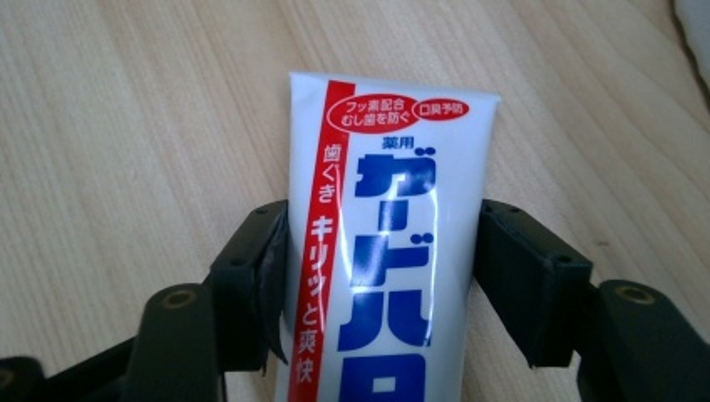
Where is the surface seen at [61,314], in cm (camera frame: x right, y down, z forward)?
(-8.4, 3.3, 10.4)

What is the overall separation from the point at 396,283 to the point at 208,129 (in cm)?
7.6

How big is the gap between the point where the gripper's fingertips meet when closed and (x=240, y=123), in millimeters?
54

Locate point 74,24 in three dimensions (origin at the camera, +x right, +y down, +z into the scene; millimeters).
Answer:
(-90, -57, 117)

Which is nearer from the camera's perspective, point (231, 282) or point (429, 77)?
point (231, 282)

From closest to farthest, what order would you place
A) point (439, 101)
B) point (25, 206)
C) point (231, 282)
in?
point (231, 282), point (439, 101), point (25, 206)

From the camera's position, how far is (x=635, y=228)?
112 mm

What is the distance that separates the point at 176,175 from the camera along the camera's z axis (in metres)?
0.111

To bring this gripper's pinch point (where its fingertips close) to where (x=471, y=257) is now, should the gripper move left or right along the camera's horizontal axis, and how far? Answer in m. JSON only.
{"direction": "right", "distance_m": 0.019}

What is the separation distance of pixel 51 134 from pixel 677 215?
0.197m

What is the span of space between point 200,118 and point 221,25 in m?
0.032

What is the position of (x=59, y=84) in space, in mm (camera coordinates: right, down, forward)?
(-93, -37, 114)

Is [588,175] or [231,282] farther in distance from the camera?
[588,175]

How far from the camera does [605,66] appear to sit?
4.72 inches

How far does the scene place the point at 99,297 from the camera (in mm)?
105

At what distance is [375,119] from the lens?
8.4cm

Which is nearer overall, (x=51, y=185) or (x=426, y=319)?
(x=426, y=319)

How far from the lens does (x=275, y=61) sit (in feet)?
0.384

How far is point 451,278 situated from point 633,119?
8.9 centimetres

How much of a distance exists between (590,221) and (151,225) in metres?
0.134

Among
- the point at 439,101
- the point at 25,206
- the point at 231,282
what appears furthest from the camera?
the point at 25,206

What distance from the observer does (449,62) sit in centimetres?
11.9

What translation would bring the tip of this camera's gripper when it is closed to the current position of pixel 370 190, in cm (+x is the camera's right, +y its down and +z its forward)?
(-0.5, -0.9, -3.1)

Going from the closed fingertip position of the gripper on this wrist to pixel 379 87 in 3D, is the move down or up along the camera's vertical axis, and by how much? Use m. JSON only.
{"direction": "up", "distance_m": 0.033}

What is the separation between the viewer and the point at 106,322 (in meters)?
0.104

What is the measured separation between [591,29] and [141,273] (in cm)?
16.4

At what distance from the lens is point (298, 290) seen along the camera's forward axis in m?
0.080
